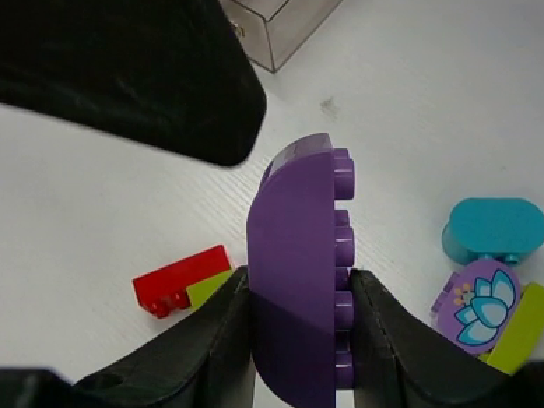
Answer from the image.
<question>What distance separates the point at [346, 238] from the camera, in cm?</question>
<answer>12.1 cm</answer>
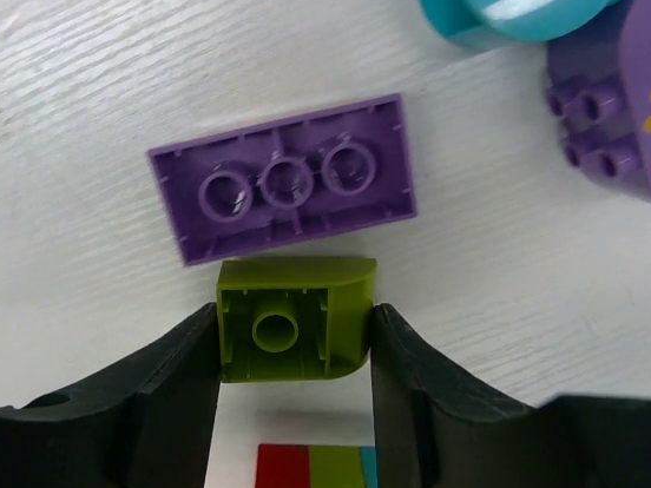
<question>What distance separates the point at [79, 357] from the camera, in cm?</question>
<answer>15.1 cm</answer>
